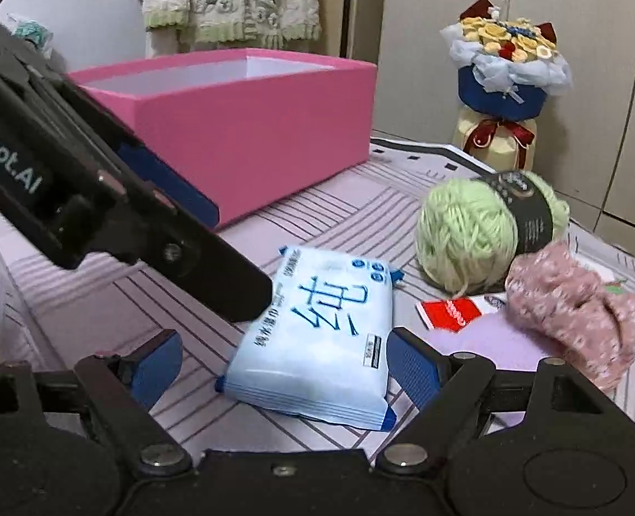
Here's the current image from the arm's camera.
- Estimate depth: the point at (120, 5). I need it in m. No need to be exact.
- 1.27 metres
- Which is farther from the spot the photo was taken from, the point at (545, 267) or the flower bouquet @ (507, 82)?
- The flower bouquet @ (507, 82)
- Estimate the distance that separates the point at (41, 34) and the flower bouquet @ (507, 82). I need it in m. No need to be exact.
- 1.44 metres
